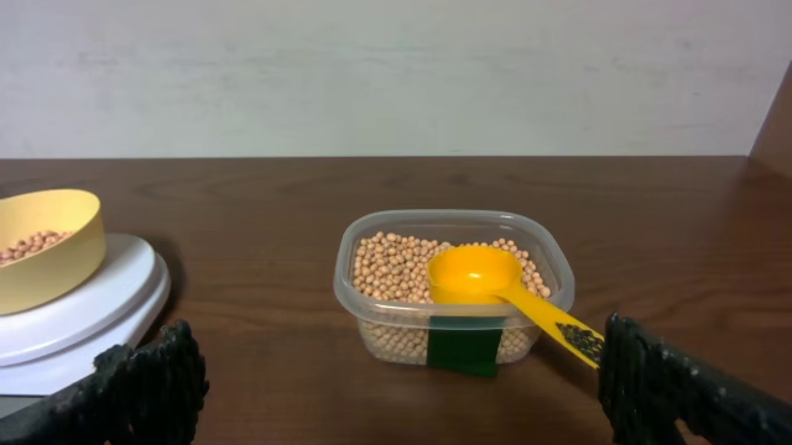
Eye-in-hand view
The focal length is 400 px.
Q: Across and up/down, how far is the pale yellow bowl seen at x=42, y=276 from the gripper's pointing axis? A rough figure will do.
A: Left: 23 cm, down: 7 cm.
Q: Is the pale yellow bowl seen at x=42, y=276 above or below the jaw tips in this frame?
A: Above.
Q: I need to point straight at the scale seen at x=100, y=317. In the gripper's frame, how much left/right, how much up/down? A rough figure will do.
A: Left: 21 cm, down: 11 cm.
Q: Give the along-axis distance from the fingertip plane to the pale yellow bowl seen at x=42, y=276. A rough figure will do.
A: 15 cm.
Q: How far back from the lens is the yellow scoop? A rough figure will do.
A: 28 cm.
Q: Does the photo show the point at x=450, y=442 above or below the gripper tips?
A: Below.
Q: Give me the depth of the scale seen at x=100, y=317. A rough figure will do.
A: 28 cm.
